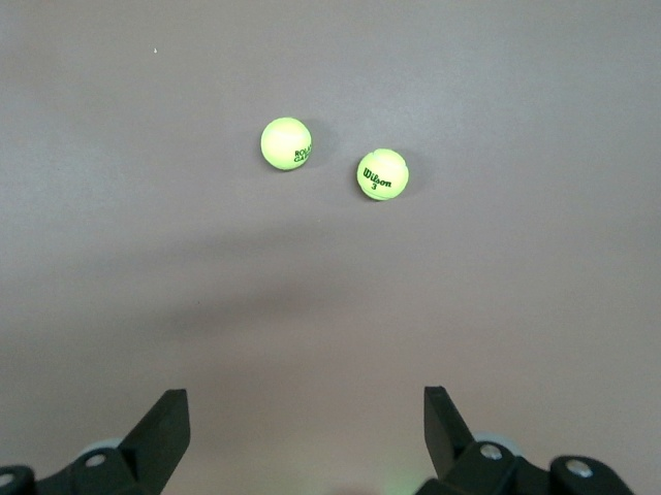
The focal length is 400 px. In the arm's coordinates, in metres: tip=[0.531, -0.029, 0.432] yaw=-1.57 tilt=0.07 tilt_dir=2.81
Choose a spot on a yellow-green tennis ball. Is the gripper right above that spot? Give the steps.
Yellow-green tennis ball: pixel (285, 136)
Spot straight below the gripper: (329, 234)
Offset right in the picture ~ -0.054 m
Offset up in the picture ~ 0.136 m
Picture right, in the arm's axes = (cos(yaw), sin(yaw)) = (cos(-1.57), sin(-1.57)) = (0.001, -1.000)
Picture up, in the arm's axes = (-sin(yaw), cos(yaw)) = (1.000, 0.001)
Move = offset right * picture right + offset up * picture up = -0.054 * (0.001, -1.000) + 0.136 * (1.000, 0.001) = (0.136, 0.054) m
Target = tip + move = (0.531, -0.029) + (0.136, 0.054) = (0.667, 0.025) m
Distance to move = sqrt(0.136**2 + 0.054**2) = 0.146 m
Lined up (within 0.02 m)? 0.146 >= 0.02, so no
